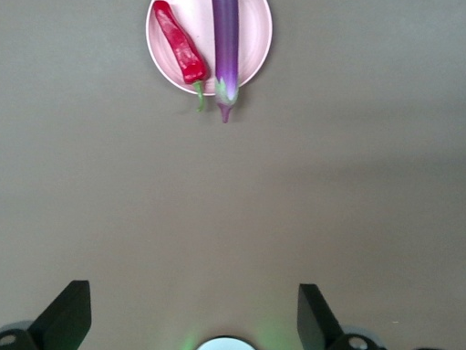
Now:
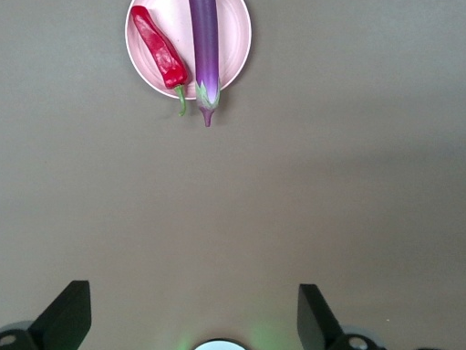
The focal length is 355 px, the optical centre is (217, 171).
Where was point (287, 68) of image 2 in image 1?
[305, 68]
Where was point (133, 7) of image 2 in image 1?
[155, 2]
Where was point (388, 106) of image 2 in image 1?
[405, 108]
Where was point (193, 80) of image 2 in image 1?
[212, 76]
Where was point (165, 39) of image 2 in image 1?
[186, 35]
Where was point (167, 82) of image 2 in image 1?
[186, 77]
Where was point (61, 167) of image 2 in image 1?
[76, 159]
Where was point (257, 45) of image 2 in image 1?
[276, 43]
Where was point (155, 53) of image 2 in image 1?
[175, 48]
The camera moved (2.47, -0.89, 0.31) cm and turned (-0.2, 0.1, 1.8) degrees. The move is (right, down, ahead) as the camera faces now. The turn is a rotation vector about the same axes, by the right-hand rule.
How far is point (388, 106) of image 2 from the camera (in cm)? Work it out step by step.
Same point in image 1: (405, 108)
Lens distortion: small
Without the rotation = (405, 108) rotated by (0.2, -0.1, -1.8) degrees = (402, 101)
Disparity in x = 402 - 388 = 14 px
Pixels from centre = 402 - 217 = 185 px
Depth = (focal length × move right - pixels from centre × move ahead) / disparity = (355 × 2.47 - 185 × 0.31) / 14 = (876.85 - 57.35) / 14 = 819.5 / 14 = 58.5 cm
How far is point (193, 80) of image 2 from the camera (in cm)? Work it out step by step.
Same point in image 1: (212, 76)
Lens distortion: small
Without the rotation = (212, 76) rotated by (0.2, -0.1, -1.8) degrees = (208, 75)
Disparity in x = 208 - 193 = 15 px
Pixels from centre = 208 - 217 = -9 px
Depth = (focal length × move right - pixels from centre × move ahead) / disparity = (355 × 2.47 - (-9) × 0.31) / 15 = (876.85 - (-2.79)) / 15 = 879.64 / 15 = 58.6 cm
